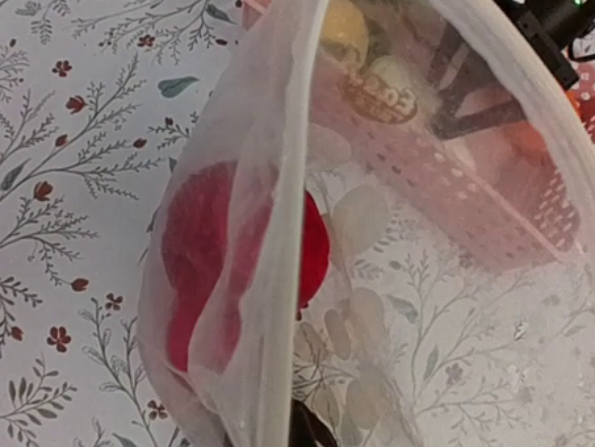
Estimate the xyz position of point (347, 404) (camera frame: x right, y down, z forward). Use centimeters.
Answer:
(3.5, 12.4, 28.9)

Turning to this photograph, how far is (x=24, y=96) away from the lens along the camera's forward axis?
30.0 cm

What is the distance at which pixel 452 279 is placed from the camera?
0.341 m

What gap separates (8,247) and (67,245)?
0.046 m

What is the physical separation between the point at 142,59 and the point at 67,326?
8.43 inches

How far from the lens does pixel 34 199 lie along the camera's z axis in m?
0.281

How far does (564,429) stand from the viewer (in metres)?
0.311

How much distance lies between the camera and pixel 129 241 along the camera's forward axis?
11.33 inches

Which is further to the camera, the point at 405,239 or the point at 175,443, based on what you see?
the point at 405,239

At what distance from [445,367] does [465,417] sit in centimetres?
4.4

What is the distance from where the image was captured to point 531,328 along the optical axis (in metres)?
0.340

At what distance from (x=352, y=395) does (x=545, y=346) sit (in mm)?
181

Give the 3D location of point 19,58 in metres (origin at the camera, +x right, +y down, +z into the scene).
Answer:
(-0.234, -0.137, 0.308)

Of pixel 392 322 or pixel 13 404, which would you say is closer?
pixel 13 404

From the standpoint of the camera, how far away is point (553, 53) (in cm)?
22.7

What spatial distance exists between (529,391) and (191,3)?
44.4 cm

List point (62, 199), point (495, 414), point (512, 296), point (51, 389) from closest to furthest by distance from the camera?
1. point (51, 389)
2. point (62, 199)
3. point (495, 414)
4. point (512, 296)

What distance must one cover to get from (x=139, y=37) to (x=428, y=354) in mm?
344

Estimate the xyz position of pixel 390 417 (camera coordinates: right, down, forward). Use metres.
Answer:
(0.067, 0.139, 0.297)

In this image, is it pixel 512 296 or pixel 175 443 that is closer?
pixel 175 443

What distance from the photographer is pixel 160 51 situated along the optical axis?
336 millimetres

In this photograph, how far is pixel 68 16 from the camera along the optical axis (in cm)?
33.0

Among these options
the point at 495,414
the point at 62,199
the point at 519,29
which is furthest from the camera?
the point at 495,414
